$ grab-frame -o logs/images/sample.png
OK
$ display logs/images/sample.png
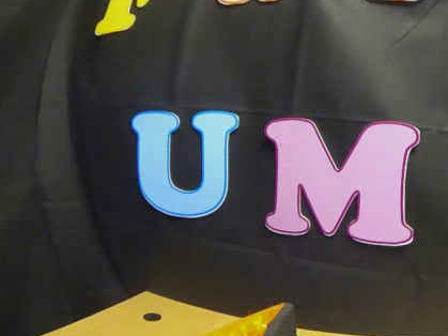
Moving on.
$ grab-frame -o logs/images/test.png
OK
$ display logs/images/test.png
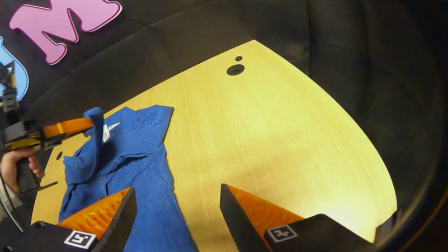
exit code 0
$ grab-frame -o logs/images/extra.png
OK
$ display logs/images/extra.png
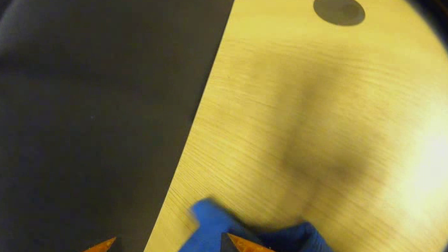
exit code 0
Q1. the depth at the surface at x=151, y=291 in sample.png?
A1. Around 107.5 centimetres

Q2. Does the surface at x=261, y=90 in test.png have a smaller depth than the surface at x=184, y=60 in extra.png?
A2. No

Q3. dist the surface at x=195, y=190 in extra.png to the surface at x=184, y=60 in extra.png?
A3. Around 17.4 centimetres

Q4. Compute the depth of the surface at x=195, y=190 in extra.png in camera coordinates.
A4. Around 23.1 centimetres

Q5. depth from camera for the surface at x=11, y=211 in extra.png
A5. Around 10.5 centimetres

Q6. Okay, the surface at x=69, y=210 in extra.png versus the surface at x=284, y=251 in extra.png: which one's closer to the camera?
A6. The surface at x=284, y=251 in extra.png

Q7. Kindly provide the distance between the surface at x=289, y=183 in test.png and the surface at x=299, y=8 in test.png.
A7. Around 69.4 centimetres

